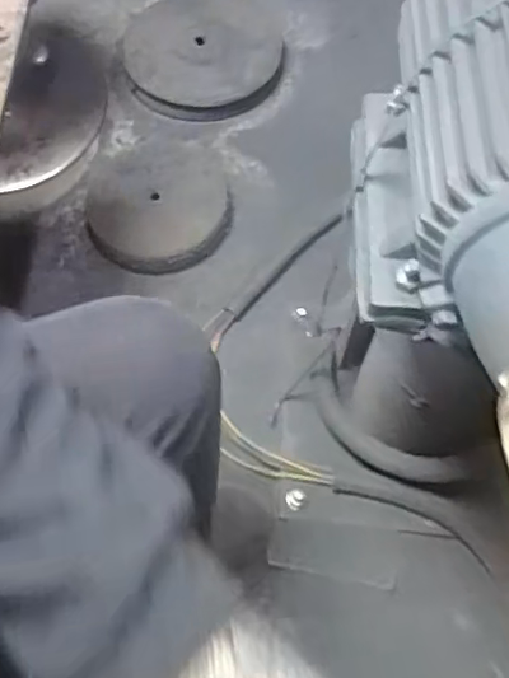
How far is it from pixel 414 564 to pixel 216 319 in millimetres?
389

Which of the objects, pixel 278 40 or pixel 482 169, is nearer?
pixel 482 169

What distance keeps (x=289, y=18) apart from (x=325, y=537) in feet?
3.069

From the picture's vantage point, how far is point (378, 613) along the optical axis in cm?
92.7

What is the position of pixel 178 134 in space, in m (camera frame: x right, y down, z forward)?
(-0.128, -0.348, 1.160)

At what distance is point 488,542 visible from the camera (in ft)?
3.098

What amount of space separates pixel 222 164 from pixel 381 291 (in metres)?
0.711

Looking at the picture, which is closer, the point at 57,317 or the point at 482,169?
the point at 482,169

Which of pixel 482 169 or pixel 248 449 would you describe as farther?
pixel 248 449

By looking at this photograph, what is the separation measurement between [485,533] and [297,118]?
70.5cm

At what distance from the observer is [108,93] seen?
46.83 inches

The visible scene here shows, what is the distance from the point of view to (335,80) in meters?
1.248

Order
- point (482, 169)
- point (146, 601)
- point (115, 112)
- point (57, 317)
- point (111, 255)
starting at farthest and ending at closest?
point (115, 112) → point (111, 255) → point (57, 317) → point (482, 169) → point (146, 601)

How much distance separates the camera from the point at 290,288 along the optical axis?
41.10 inches

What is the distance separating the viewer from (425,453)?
2.978ft

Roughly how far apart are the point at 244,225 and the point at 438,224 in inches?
28.64

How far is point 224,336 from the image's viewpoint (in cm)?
102.2

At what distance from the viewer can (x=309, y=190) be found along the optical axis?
114.0 cm

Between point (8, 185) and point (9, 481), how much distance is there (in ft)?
3.038

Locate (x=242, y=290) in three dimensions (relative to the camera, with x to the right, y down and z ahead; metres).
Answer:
(-0.020, -0.075, 1.047)

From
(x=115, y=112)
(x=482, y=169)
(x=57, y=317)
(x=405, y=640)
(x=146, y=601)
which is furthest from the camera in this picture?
(x=115, y=112)

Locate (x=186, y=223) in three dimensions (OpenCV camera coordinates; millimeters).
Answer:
(-103, -175, 1046)

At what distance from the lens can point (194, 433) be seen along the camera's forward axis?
1.728ft
